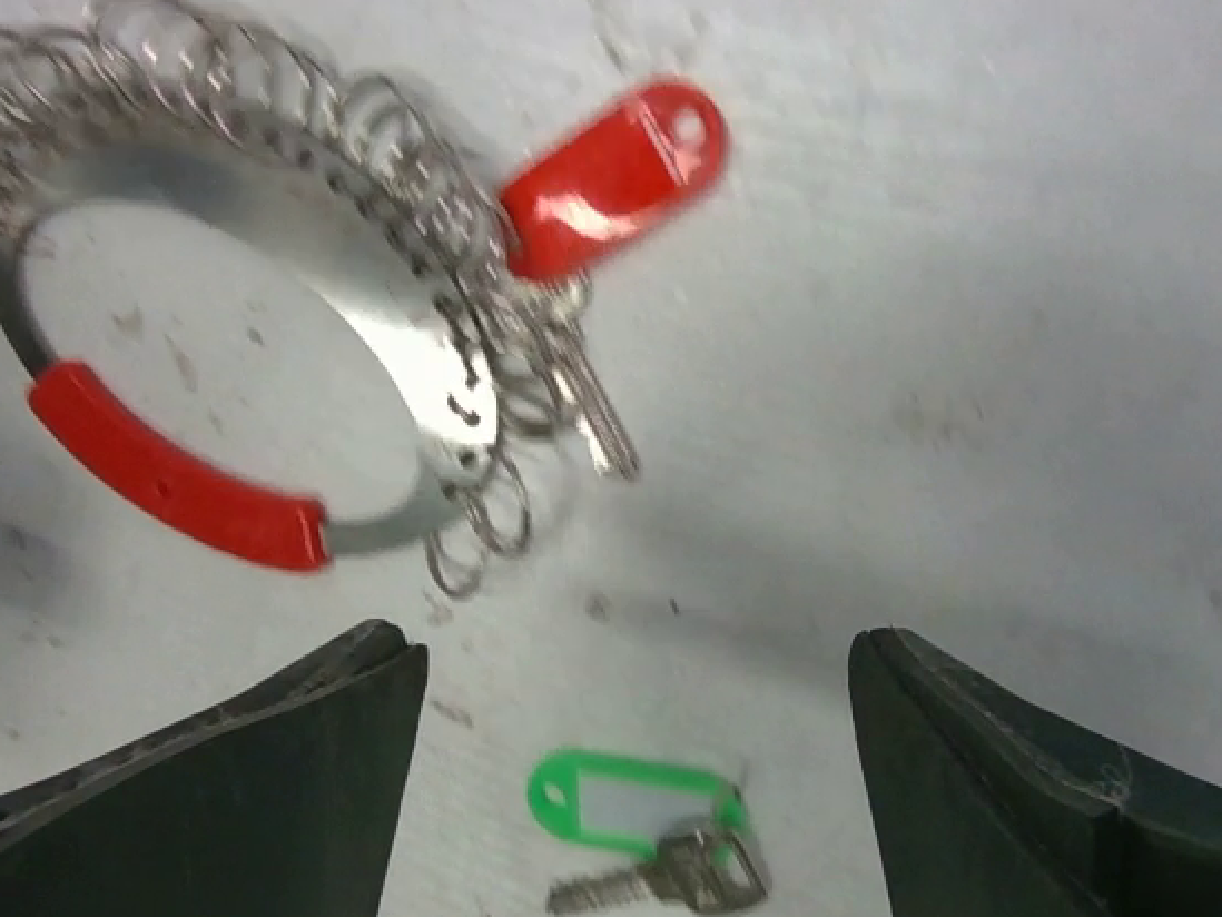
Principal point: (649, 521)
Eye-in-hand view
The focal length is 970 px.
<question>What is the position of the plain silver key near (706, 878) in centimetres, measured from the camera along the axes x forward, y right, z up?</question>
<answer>(21.0, 1.2, -7.8)</answer>
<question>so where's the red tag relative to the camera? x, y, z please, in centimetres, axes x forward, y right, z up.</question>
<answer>(17.6, -0.2, 6.6)</answer>
